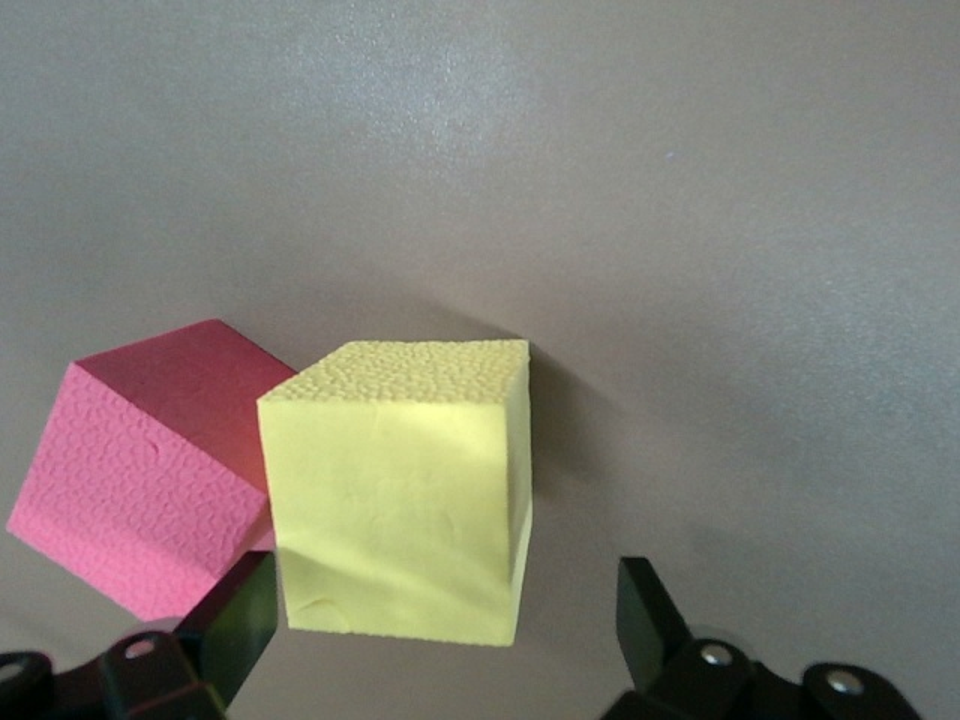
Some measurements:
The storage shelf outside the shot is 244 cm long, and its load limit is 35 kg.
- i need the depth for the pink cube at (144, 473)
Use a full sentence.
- From the viewpoint of this photo, the pink cube at (144, 473) is 147 mm away.
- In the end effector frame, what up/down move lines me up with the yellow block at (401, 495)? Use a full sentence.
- The tool-frame vertical offset from the gripper line to the yellow block at (401, 495) comes out to 35 mm up.
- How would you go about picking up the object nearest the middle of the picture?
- Grip its opposite sides gently.
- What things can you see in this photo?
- I can see a pink block, a yellow block and two black gripper fingers on a plain grey surface.
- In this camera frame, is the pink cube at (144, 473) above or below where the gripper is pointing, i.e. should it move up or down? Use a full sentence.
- In image space, the end effector points at the pink cube at (144, 473) after moving up.
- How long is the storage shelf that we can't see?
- The storage shelf is 244 cm long.
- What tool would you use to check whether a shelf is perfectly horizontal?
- A spirit level.
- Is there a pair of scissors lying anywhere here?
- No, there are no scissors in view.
